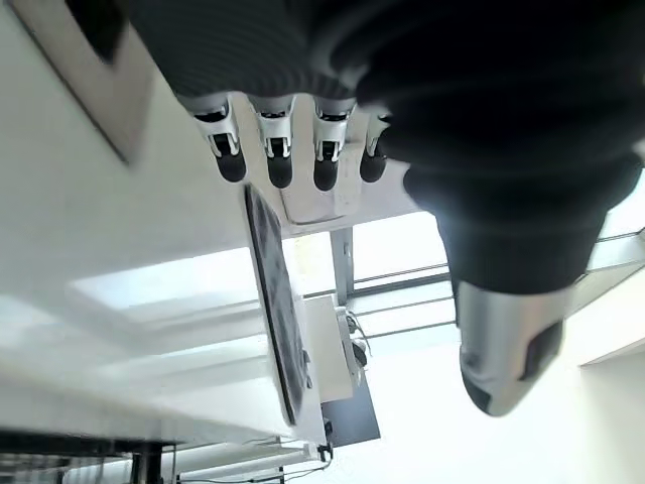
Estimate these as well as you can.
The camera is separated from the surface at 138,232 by 12.1 centimetres.
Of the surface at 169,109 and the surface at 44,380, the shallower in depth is the surface at 44,380.
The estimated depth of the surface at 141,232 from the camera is 12.2 centimetres.
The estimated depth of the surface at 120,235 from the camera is 11.0 centimetres.
